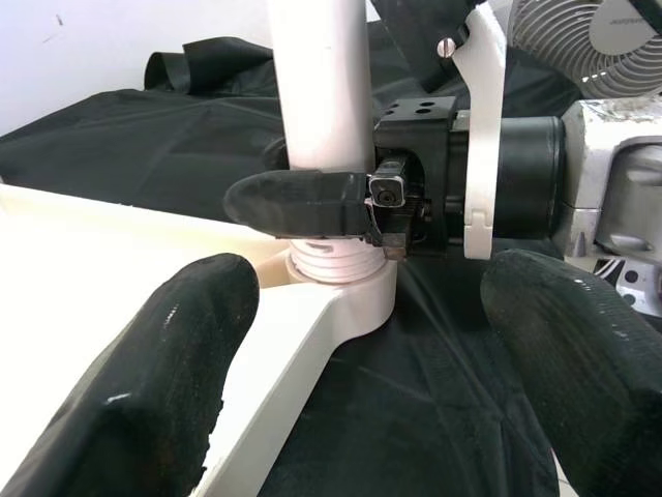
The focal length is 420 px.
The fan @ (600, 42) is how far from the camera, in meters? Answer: 0.408
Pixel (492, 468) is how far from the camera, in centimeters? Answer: 16.2
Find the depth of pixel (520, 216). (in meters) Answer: 0.150
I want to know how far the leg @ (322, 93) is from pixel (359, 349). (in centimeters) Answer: 12.4
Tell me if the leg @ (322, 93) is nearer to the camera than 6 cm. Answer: no
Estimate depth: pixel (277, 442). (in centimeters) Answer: 16.2
